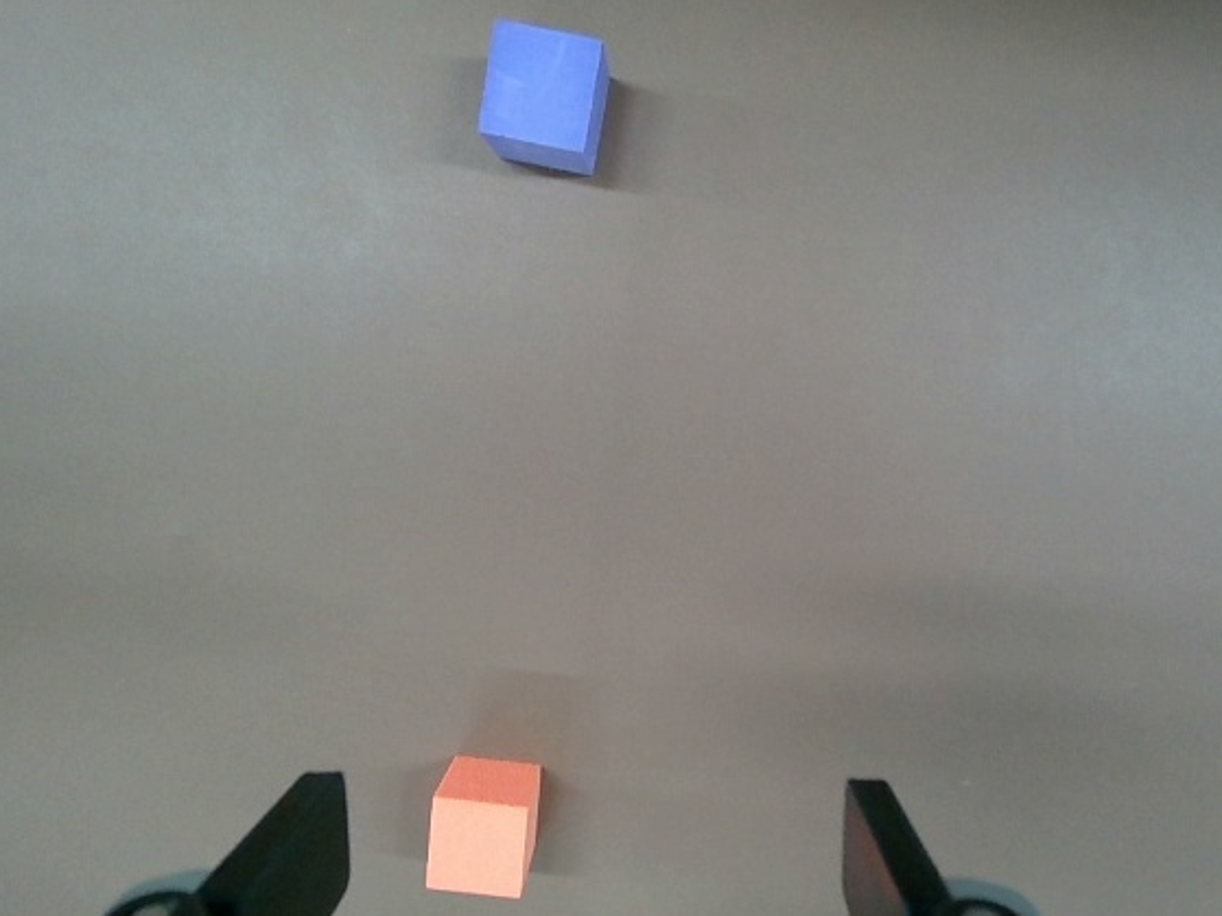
<question>Which one is more distant from the lens: the blue block seen at (549, 77) or the orange block seen at (486, 799)? Tell me briefly.</question>
<answer>That's the orange block.</answer>
<question>What gripper opening do I need for the orange block seen at (486, 799)? Tell me briefly.</question>
<answer>6.4 cm</answer>
